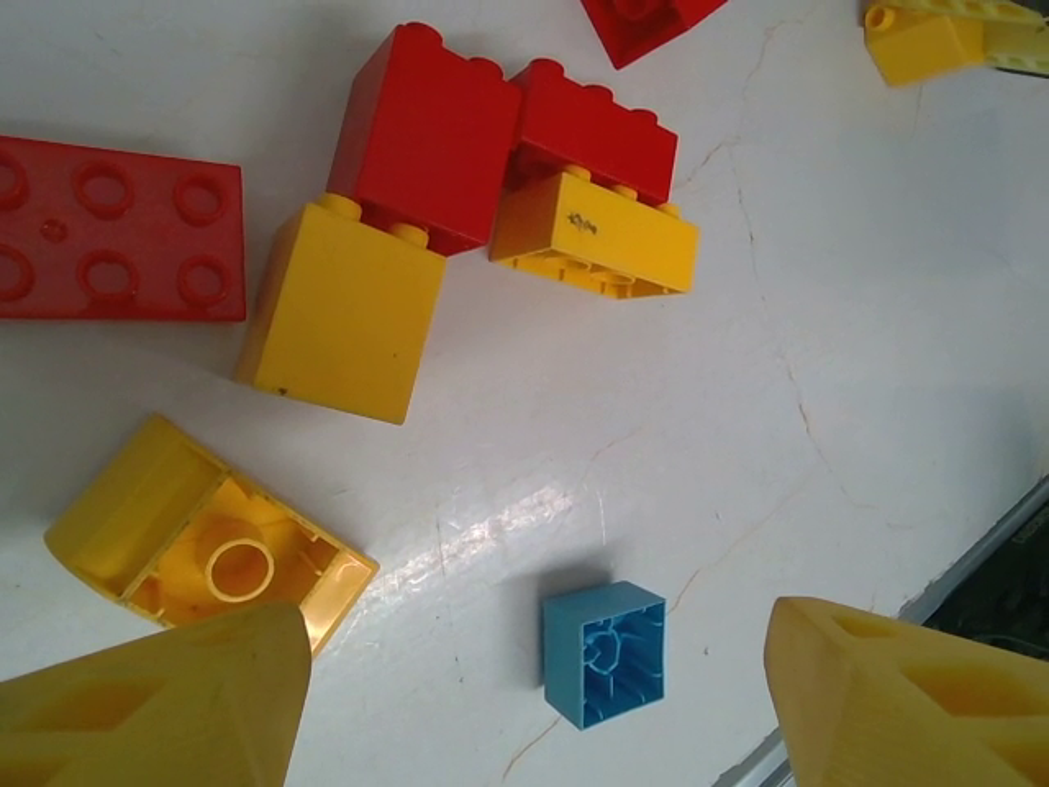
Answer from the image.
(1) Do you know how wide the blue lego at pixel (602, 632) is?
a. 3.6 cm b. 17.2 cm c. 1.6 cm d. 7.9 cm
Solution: a.
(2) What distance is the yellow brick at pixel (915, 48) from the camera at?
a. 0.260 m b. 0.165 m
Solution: a.
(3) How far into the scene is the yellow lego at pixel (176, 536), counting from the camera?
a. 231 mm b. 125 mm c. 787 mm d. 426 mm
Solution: b.
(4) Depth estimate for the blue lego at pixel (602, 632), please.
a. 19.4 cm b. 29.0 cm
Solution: a.
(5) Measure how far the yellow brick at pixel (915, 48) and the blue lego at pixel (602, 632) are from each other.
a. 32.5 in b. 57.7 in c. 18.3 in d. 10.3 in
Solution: d.
